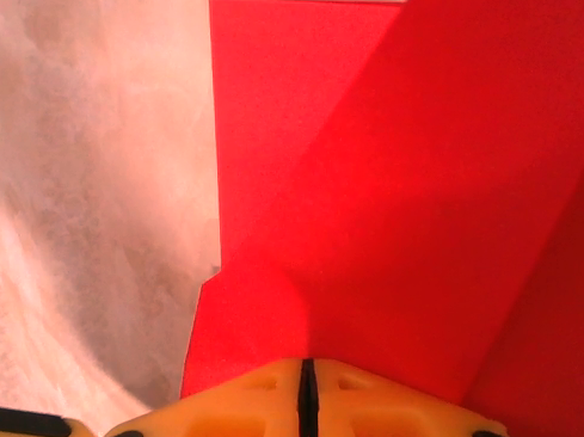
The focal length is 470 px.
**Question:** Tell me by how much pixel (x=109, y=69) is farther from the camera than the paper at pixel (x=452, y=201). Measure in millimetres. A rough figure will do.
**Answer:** About 56mm.

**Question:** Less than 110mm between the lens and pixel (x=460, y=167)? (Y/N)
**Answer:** Y.

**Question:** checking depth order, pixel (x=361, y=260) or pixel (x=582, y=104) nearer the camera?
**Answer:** Pixel (x=582, y=104).

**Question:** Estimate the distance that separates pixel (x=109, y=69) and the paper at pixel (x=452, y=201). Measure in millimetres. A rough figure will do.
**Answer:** About 96mm.

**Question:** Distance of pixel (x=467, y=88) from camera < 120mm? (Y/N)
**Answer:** Y.

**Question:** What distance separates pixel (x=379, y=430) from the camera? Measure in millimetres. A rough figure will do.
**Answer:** About 72mm.

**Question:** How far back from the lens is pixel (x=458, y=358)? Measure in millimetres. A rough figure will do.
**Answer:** About 71mm.

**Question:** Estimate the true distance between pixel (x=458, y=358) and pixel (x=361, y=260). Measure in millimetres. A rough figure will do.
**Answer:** About 21mm.

